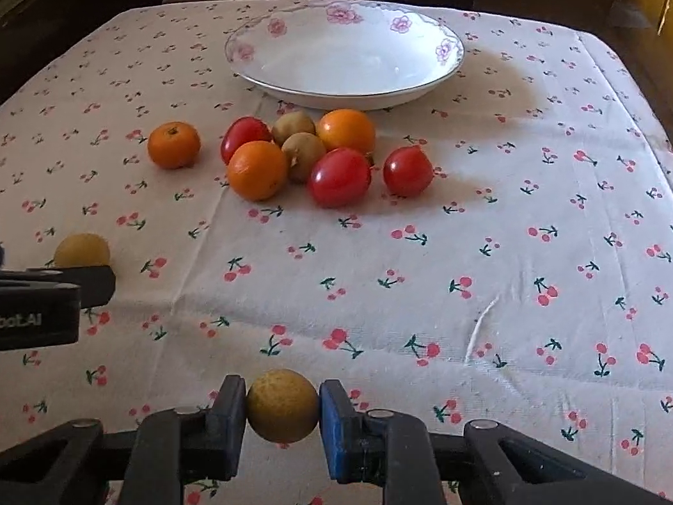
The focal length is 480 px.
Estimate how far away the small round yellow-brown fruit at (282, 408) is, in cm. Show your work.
Actual span ≈ 2.1 cm
Opposite edges: (281, 369), (284, 445)
Apparent span = √((284 - 281)² + (445 - 369)²) = 76 px
Depth = focal length × actual span / apparent span = 480 × 2.1 / 76 = 13.3 cm
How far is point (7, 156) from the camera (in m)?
0.329
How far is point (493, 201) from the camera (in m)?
0.261
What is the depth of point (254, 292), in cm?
23.6
